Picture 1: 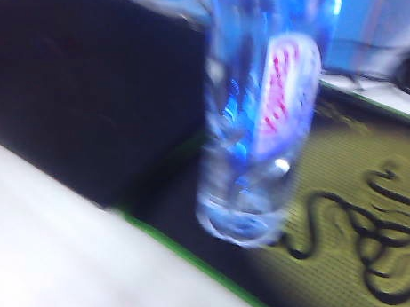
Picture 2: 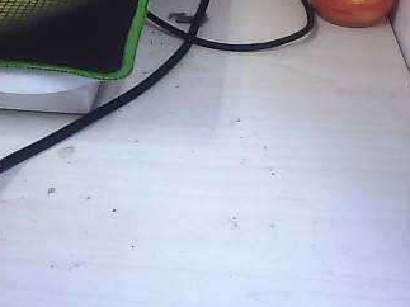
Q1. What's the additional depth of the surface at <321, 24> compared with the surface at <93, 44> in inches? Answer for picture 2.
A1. ~5.7 inches.

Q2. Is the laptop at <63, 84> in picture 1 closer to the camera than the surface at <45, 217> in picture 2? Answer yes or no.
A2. No.

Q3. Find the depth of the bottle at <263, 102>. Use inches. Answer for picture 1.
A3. ~7.7 inches.

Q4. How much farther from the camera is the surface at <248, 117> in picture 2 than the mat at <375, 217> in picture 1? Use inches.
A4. 2.5 inches.

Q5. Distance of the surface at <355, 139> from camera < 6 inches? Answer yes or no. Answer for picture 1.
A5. No.

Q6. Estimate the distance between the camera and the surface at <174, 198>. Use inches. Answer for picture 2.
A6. ~11.7 inches.

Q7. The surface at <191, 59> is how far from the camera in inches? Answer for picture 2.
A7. ~15.3 inches.

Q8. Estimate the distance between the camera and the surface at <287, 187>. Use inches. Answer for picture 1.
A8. ~9.6 inches.

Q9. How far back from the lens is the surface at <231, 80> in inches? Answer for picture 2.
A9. ~14.6 inches.

